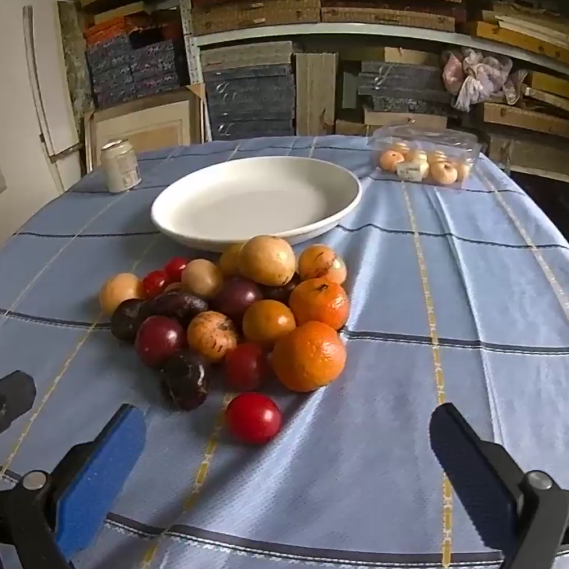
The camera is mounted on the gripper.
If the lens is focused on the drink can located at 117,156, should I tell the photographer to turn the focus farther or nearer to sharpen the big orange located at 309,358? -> Nearer.
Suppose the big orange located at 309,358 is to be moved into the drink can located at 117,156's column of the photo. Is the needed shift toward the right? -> No.
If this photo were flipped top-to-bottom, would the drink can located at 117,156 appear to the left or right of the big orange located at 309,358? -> Left.
